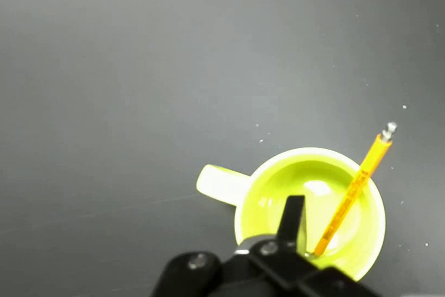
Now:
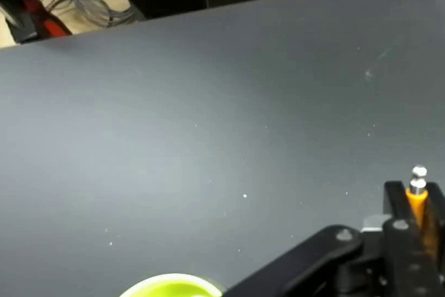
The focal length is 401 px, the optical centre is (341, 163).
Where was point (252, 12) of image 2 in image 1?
out of view
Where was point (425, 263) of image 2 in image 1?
on the gripper
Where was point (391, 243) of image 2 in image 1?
on the gripper
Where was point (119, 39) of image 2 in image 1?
out of view
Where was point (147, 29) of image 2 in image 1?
out of view
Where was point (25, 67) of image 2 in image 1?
out of view
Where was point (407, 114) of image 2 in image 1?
out of view
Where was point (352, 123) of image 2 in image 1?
out of view
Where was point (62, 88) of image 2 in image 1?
out of view
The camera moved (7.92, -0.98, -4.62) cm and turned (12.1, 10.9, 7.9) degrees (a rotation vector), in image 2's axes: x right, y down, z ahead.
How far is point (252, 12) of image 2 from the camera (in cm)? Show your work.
Same point in image 1: out of view, so can't triangulate
Depth by eye ~ 44.4 cm
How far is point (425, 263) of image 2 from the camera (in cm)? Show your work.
Same point in image 1: it moves with the camera, so can't triangulate
Depth by eye ~ 10.0 cm
